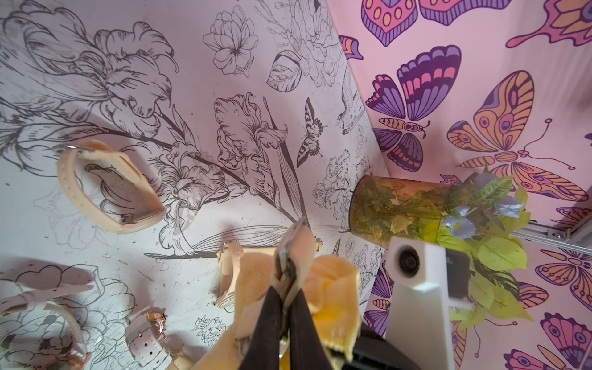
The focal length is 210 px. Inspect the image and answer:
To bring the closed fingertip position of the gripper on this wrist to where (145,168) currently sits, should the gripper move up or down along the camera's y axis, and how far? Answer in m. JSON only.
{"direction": "up", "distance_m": 0.061}

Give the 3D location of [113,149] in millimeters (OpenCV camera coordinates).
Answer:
(-132, -23, 158)

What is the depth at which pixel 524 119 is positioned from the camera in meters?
0.36

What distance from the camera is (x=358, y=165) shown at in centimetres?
46.7

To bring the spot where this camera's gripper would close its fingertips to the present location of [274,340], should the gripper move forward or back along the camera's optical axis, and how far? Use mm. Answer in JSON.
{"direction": "back", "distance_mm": 31}

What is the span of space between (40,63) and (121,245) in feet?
0.42

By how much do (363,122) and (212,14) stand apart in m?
0.35

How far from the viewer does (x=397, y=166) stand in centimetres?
63.8

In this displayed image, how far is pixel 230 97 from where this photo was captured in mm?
220

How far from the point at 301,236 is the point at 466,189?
14.86 inches

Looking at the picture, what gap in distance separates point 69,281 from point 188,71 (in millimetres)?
181

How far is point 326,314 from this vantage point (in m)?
0.10

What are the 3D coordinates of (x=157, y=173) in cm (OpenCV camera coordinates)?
(-11.3, -0.6, 18.3)

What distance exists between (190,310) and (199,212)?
10.4 cm

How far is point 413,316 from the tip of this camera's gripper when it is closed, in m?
0.12

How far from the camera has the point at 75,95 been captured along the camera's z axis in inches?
5.50

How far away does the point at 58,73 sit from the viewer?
133mm

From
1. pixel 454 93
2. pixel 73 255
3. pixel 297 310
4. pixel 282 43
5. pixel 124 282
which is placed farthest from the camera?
pixel 454 93

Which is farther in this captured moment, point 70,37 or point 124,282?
point 124,282

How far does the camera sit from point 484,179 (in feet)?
1.01

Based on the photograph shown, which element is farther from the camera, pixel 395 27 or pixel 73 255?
pixel 395 27

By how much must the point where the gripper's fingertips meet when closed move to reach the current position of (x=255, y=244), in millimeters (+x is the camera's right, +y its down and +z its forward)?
(-42, 29, 184)

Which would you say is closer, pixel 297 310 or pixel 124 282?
pixel 297 310

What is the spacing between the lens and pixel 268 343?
0.207 feet

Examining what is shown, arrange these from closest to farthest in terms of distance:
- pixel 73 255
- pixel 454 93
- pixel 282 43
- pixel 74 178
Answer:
pixel 74 178 < pixel 73 255 < pixel 282 43 < pixel 454 93

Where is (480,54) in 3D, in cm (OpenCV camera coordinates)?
(28.6, -17.5, 30.5)

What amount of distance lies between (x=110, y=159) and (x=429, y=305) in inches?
9.59
